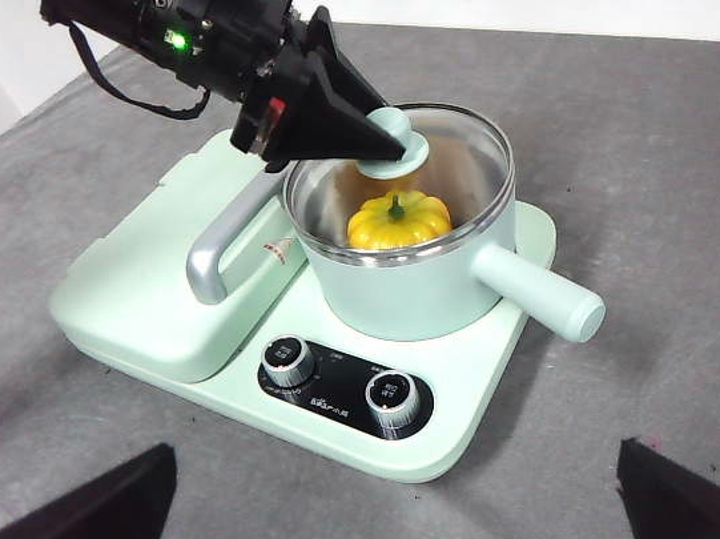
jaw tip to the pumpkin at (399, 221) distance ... 0.327 meters
